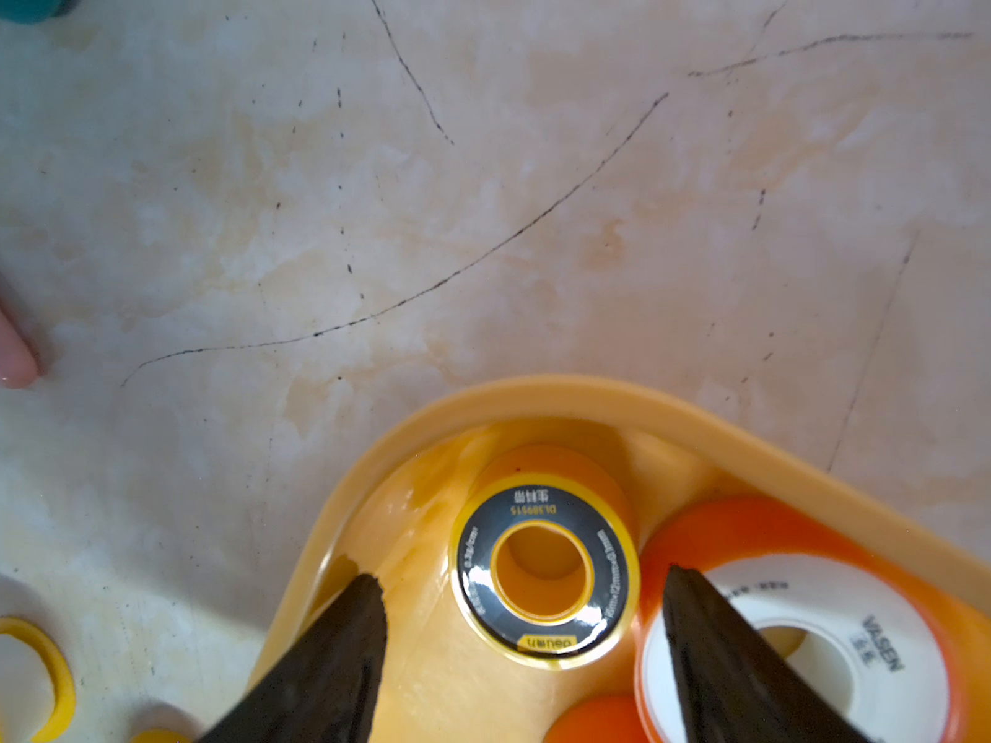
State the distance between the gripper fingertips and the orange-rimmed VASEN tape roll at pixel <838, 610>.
Around 7.4 centimetres, I'd say.
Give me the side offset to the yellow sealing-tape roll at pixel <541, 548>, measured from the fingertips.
0.4 centimetres right or so.
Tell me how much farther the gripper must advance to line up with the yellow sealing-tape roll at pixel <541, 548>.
2.5 centimetres forward.
